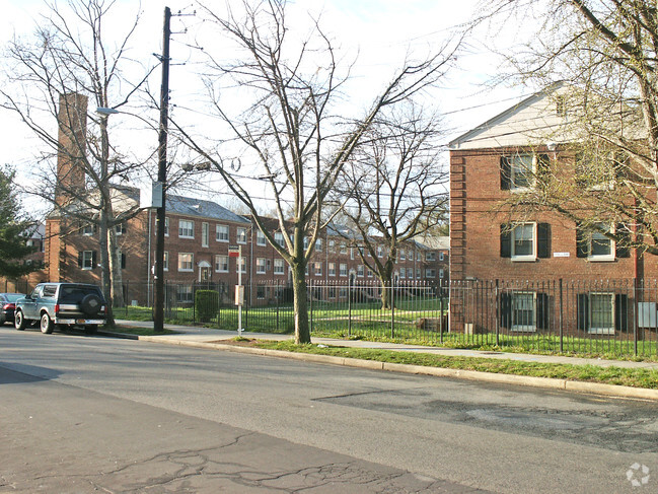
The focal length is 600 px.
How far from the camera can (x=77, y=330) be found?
23.8m

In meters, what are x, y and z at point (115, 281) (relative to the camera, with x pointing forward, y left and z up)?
(37.31, 13.36, -2.15)

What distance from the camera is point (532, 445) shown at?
6559 mm

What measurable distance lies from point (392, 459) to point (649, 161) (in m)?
8.30

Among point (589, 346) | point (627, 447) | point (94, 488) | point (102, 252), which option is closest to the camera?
point (94, 488)

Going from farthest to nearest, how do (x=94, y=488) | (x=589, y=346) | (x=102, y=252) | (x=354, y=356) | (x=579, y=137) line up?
1. (x=102, y=252)
2. (x=589, y=346)
3. (x=354, y=356)
4. (x=579, y=137)
5. (x=94, y=488)

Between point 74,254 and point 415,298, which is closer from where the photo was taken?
point 415,298

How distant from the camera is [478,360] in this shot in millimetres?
13555

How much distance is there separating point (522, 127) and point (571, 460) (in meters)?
19.3

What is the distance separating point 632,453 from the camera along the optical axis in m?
6.29

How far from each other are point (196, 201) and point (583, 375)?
38388 mm

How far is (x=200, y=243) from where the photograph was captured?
4969 centimetres

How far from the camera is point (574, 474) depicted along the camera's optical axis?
5.50 m

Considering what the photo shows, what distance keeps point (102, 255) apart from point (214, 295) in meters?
5.27

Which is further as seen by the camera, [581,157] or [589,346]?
[589,346]

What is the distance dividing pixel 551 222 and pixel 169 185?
50.1ft

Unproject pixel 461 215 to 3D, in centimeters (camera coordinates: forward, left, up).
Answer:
(2556, -568, 134)

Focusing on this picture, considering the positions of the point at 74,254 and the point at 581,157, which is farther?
the point at 74,254

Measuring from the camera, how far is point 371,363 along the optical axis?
13797mm

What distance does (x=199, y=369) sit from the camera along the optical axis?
1219 cm

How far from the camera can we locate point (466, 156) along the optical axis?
83.7ft

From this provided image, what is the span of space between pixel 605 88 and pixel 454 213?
14.8 meters

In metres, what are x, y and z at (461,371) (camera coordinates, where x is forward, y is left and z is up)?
(12.48, -2.77, -2.60)
